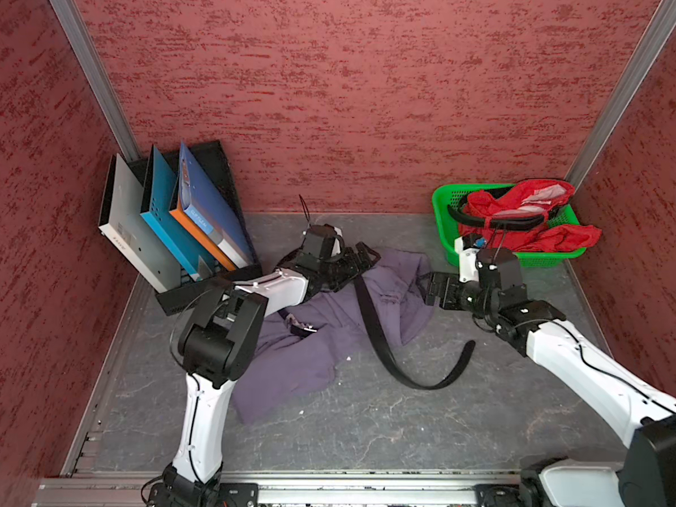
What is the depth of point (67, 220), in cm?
85.0
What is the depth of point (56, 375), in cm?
81.8
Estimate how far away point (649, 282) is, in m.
0.889
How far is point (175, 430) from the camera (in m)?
0.841
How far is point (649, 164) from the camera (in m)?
0.890
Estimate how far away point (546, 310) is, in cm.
61.2
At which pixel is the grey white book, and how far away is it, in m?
(122, 223), 0.835 m
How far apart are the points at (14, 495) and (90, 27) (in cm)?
90.7
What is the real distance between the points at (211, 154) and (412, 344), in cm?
68.2
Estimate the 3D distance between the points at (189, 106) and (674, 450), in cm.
106.6
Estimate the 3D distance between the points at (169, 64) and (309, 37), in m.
0.320
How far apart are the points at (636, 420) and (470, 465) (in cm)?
43.5
